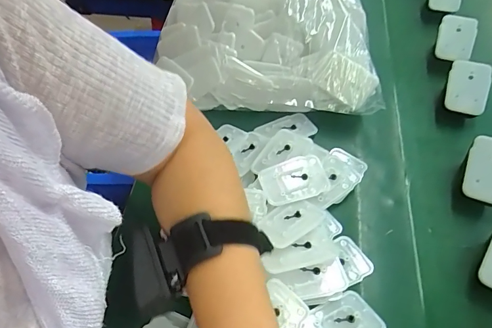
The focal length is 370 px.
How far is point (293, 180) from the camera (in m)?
0.380
